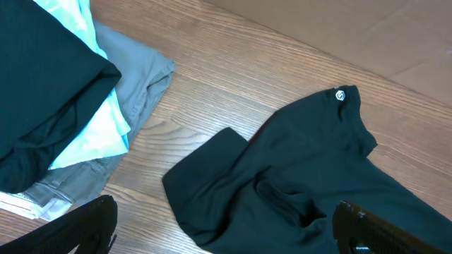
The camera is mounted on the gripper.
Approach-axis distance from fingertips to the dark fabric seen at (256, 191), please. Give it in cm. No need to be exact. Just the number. 23
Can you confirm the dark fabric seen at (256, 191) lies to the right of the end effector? Yes.
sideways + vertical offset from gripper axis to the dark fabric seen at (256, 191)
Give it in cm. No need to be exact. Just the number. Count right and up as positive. 5, -19
